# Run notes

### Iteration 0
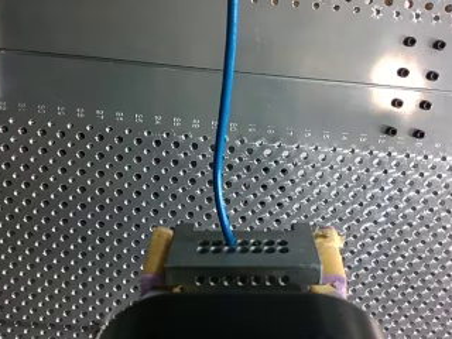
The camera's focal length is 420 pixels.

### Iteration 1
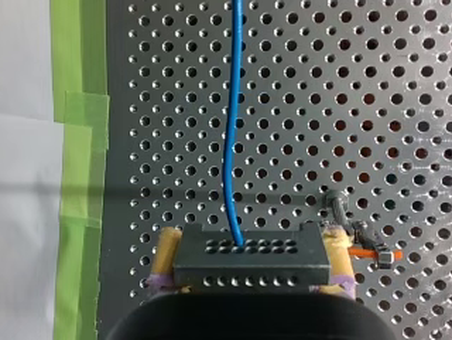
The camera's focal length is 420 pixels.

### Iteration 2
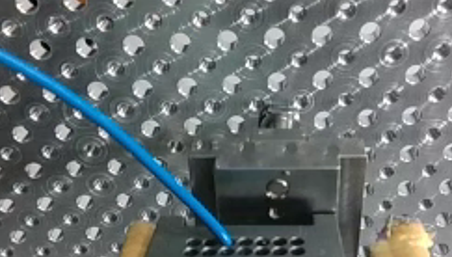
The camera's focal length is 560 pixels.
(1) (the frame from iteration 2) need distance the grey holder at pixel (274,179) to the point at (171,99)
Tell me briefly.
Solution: 141 mm
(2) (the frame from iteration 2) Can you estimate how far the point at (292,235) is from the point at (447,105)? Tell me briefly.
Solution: roughly 155 mm
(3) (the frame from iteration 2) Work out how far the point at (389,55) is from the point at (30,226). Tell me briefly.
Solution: Close to 197 mm.
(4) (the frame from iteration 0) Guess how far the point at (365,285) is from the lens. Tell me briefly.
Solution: 501 mm, roughly.
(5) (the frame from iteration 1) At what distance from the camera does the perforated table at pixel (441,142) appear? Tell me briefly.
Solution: Somewhere near 311 mm.
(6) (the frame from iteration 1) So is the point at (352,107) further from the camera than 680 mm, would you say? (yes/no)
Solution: No
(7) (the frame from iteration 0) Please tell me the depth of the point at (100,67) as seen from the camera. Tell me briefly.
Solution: About 437 mm from the camera.
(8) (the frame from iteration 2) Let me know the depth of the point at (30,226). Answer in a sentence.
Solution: It's about 295 mm away.
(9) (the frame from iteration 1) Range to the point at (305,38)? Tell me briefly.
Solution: 328 mm or so.
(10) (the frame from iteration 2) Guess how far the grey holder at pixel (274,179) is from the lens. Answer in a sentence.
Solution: That's 119 mm.
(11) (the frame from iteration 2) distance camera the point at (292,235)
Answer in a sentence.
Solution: It's about 119 mm away.
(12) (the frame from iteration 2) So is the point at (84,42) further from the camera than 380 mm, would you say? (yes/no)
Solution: No
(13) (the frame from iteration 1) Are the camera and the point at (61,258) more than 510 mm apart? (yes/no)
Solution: No
